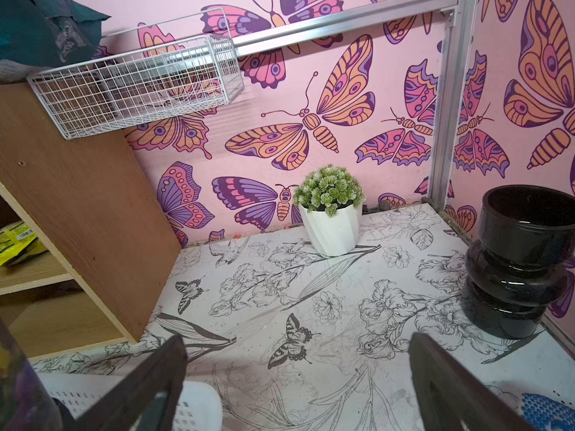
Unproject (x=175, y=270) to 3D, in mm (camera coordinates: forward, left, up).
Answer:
(609, 273, -125)

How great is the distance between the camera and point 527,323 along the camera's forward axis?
30.6cm

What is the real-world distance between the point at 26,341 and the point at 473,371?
0.777 m

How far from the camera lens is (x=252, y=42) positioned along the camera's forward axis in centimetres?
46.1

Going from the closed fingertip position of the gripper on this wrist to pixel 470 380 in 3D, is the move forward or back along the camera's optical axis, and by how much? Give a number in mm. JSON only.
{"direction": "back", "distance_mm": 28}

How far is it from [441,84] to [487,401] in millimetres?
619

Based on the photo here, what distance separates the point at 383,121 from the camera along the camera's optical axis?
558 millimetres

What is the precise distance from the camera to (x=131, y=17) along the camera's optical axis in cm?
46.9

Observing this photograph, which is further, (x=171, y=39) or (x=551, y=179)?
(x=171, y=39)

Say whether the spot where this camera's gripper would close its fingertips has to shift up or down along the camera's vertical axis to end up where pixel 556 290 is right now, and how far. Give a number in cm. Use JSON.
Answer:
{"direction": "down", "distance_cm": 3.3}

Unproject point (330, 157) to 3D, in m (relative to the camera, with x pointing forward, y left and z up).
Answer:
(0.600, -0.109, 0.135)

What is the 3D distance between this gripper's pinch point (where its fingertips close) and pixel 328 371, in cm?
30.6

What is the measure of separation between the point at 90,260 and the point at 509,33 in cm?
74.3

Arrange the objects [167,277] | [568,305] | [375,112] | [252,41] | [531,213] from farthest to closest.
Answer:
[167,277] > [375,112] > [252,41] > [568,305] > [531,213]

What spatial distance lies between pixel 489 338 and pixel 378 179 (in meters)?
0.390

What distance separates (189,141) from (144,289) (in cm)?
31.6

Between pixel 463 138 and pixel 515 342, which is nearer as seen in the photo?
pixel 515 342

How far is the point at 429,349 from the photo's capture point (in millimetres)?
82

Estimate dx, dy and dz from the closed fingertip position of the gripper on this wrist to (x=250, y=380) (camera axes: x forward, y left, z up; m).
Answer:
(0.270, 0.059, -0.179)

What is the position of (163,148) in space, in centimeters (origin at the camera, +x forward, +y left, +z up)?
(58.6, 29.2, 14.8)

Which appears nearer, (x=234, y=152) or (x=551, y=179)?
(x=551, y=179)

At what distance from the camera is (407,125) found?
0.563 m

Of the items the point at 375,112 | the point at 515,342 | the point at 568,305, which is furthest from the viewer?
the point at 375,112

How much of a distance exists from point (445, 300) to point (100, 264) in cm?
57.4

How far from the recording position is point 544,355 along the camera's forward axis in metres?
0.303

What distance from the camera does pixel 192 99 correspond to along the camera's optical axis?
0.538 m

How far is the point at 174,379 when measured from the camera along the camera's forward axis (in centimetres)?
9.0
